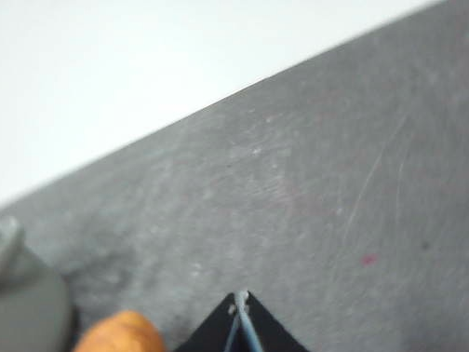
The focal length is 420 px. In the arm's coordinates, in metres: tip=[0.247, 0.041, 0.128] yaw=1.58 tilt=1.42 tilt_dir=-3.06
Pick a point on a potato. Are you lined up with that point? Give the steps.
Potato: pixel (116, 349)
Spot straight below the gripper: below the image
Error right in the image: about -0.119 m
Error up in the image: about 0.084 m
Image right, in the arm's axes = (cos(yaw), sin(yaw)) = (cos(1.58), sin(1.58)) = (-0.009, 1.000)
Image up, in the arm's axes = (-sin(yaw), cos(yaw)) = (-1.000, -0.009)
Move = error right * image right + error up * image up = -0.119 * (-0.009, 1.000) + 0.084 * (-1.000, -0.009) = (-0.083, -0.120) m
Goal = tip + move = (0.247, 0.041) + (-0.083, -0.120) = (0.164, -0.079) m
Length of the move = sqrt((-0.083)^2 + (-0.120)^2) = 0.146 m
Lined up (within 0.02 m)? 0.146 >= 0.02, so no
